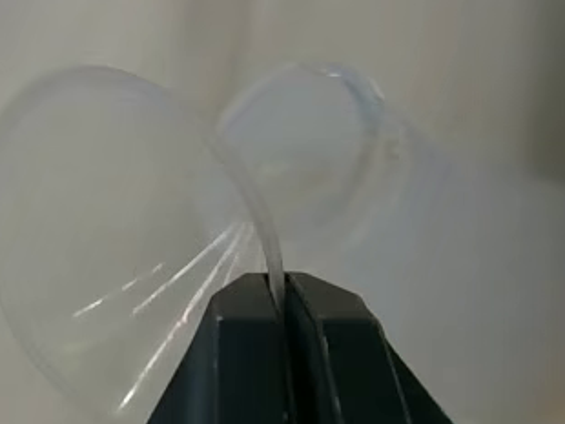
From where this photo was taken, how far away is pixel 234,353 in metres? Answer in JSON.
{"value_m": 0.068}
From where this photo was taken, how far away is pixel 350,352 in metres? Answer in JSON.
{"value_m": 0.070}
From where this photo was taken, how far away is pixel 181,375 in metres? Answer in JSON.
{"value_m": 0.070}
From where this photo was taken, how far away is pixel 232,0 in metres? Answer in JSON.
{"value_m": 0.406}
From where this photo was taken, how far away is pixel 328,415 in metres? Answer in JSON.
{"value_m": 0.064}
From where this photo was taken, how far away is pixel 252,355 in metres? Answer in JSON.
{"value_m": 0.069}
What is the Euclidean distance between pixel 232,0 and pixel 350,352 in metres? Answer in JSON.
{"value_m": 0.362}
